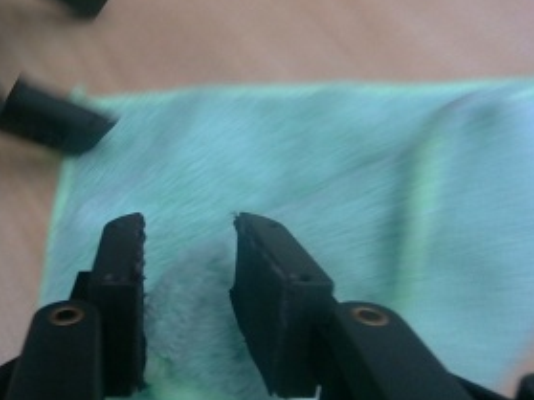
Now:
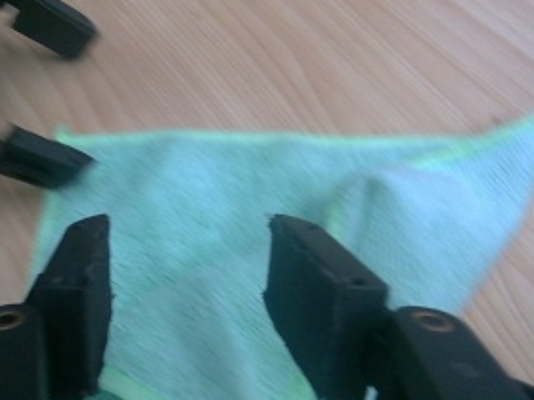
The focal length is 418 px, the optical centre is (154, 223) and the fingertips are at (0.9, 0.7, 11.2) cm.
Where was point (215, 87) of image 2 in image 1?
[249, 36]
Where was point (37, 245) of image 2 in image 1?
[53, 221]
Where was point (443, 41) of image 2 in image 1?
out of view
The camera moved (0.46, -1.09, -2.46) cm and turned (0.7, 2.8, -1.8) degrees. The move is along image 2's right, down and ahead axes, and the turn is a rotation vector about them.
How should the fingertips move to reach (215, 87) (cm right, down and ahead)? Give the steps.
In image 1: (249, 36)
Lens distortion: small
Corrected for the turn = (249, 36) rotated by (-0.7, -2.8, 1.8) degrees = (233, 47)
Shift in y = 47 - 87 = -40 px
Pixels from centre = 47 - 223 = -176 px
Depth = (focal length * move down - pixels from centre * move ahead) / shift = (418 * (-1.09) - (-176) * (-2.46)) / (-40) = (-455.62 - 432.96) / (-40) = -888.58 / (-40) = 22.2 cm
Right of the camera = (x - centre x) * depth / focal length = (215 - 154) * 22.2 / 418 = 3.2 cm
Down from the camera = (y - centre y) * depth / focal length = (87 - 223) * 22.2 / 418 = -7.2 cm
From the fingertips = (right, down, depth) - fingertips = (3.2, -7.2, 22.2) - (0.9, 0.7, 11.2) = (2.3, -7.9, 11.0) cm
Is that point where the fingertips would close? no
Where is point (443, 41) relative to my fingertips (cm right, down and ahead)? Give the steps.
In image 1: out of view, so can't triangulate
Estimated depth: about 22.5 cm
Right of the camera: about 15.7 cm
Down from the camera: about -9.9 cm
From the fingertips = (right, down, depth) - fingertips = (15.7, -9.9, 22.5) - (0.9, 0.7, 11.2) = (14.8, -10.6, 11.3) cm
Is that point where the fingertips would close? no
